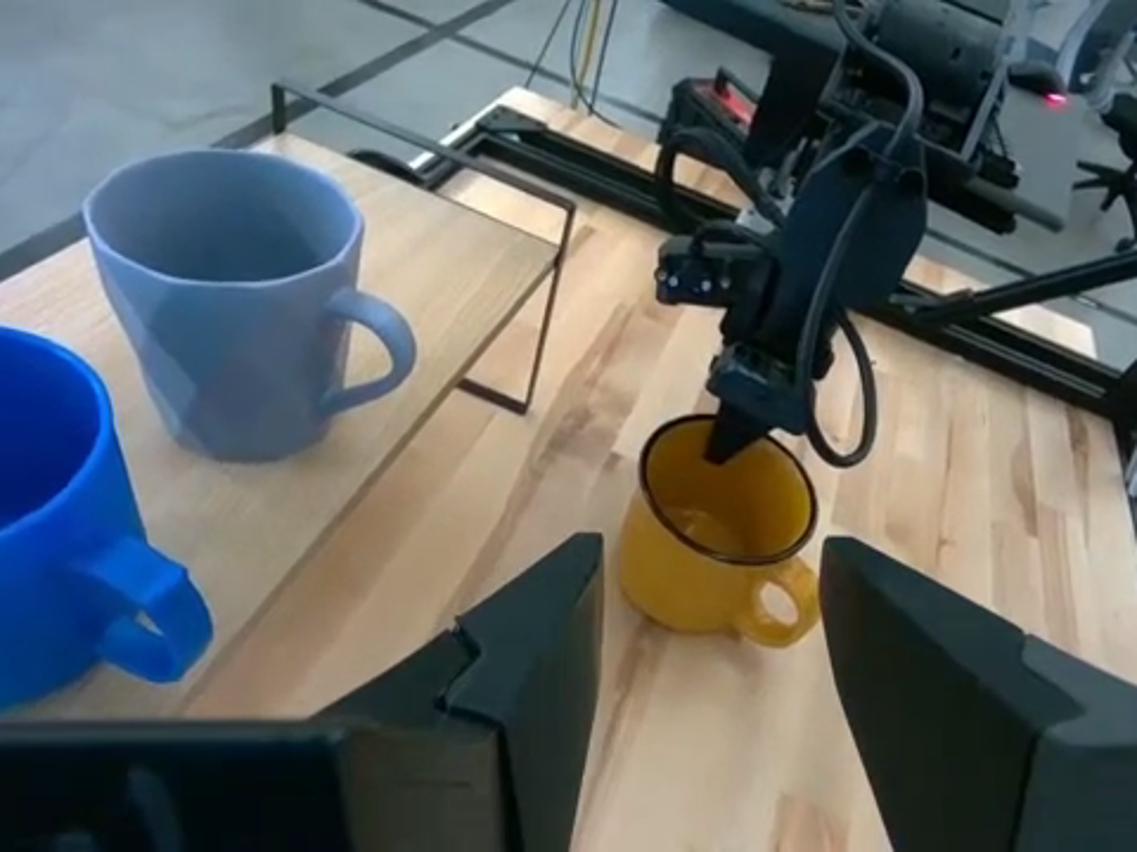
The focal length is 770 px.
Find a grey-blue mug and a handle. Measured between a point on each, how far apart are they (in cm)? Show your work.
Grey-blue mug: pixel (226, 233), depth ≈ 29.4 cm
Handle: pixel (148, 581), depth ≈ 19.1 cm
Gap in the image plane ≈ 12.0 cm
Depth gap = 29.4 − 19.1 = 10.3 cm
Distance = √(gap in the image plane² + depth gap²) = √(12.0² + 10.3²) = 15.8 cm
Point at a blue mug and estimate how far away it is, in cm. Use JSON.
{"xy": [27, 578], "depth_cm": 18.6}
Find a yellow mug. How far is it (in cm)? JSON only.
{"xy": [721, 519], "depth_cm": 54.7}
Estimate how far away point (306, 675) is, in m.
0.424
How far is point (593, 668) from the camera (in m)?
0.094
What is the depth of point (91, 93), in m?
2.196
